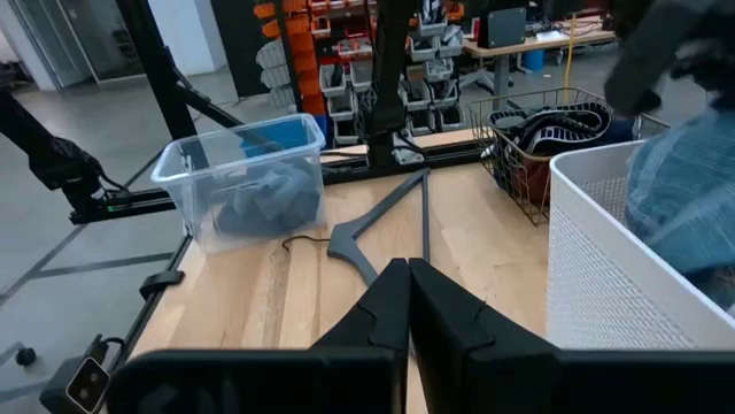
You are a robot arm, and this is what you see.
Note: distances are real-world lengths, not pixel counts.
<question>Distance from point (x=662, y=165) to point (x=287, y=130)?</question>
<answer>About 59.3 cm apart.</answer>
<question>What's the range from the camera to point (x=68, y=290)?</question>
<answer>Approximately 197.6 cm.</answer>
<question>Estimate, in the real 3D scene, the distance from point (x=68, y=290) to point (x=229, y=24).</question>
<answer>Around 355.6 cm.</answer>
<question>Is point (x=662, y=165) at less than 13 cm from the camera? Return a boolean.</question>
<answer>False</answer>
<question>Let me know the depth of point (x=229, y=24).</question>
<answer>Somewhere near 437.4 cm.</answer>
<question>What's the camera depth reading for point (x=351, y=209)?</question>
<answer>About 66.8 cm.</answer>
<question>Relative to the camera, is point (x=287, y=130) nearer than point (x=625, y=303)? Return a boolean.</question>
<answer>False</answer>
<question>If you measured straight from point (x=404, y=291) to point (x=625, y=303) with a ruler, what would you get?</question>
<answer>Just about 19.0 cm.</answer>
